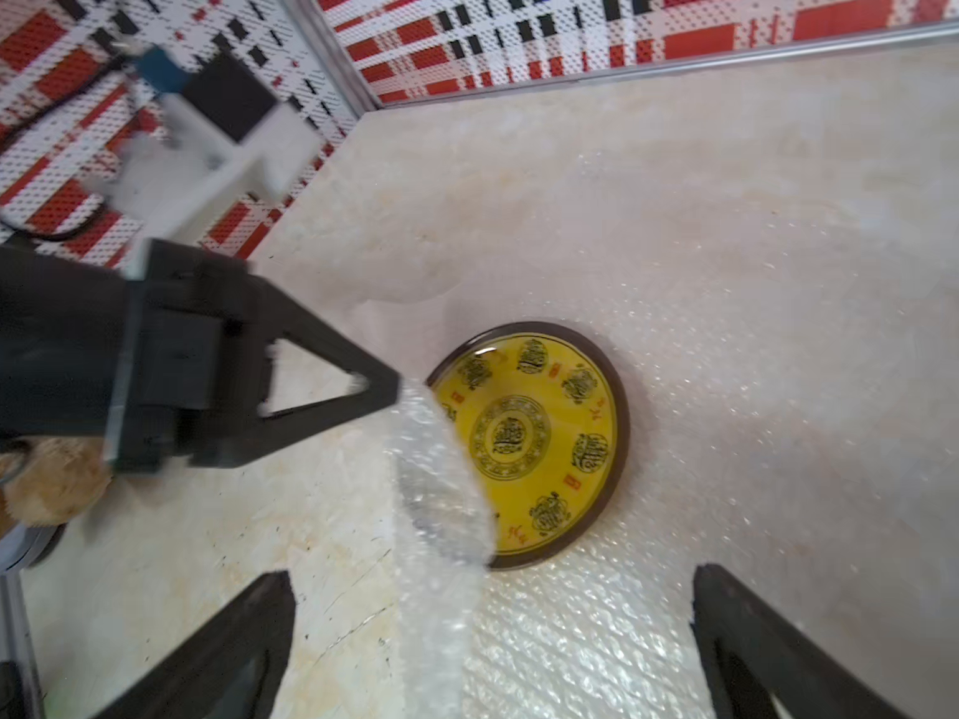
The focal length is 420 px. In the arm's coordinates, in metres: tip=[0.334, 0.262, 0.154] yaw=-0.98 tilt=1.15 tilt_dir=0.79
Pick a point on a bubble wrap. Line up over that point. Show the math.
Bubble wrap: pixel (570, 652)
Going straight down, the gripper lands at: (606, 662)
Gap right in the picture ≈ -0.017 m
Gap up in the picture ≈ 0.004 m
Picture right, in the arm's axes = (cos(yaw), sin(yaw)) = (cos(-0.98), sin(-0.98)) = (0.557, -0.830)
Picture up, in the arm's axes = (-sin(yaw), cos(yaw)) = (0.830, 0.557)
Move = gap right × picture right + gap up × picture up = -0.017 × (0.557, -0.830) + 0.004 × (0.830, 0.557) = (-0.006, 0.016) m
Goal = tip + move = (0.334, 0.262) + (-0.006, 0.016) = (0.328, 0.278) m
Distance to move = √((-0.006)² + 0.016²) = 0.017 m
Already lined up (within 0.02 m)? 0.017 < 0.02, so yes
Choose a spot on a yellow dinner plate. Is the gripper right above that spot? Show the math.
Yellow dinner plate: pixel (537, 446)
Going straight down, the gripper lands at: (606, 662)
Gap right in the picture ≈ -0.024 m
Gap up in the picture ≈ 0.106 m
Picture right, in the arm's axes = (cos(yaw), sin(yaw)) = (cos(-0.98), sin(-0.98)) = (0.557, -0.830)
Picture up, in the arm's axes = (-sin(yaw), cos(yaw)) = (0.830, 0.557)
Move = gap right × picture right + gap up × picture up = -0.024 × (0.557, -0.830) + 0.106 × (0.830, 0.557) = (0.075, 0.079) m
Goal = tip + move = (0.334, 0.262) + (0.075, 0.079) = (0.409, 0.341) m
Distance to move = √(0.075² + 0.079²) = 0.109 m
Lined up (within 0.02 m)? 0.109 ≥ 0.02, so no
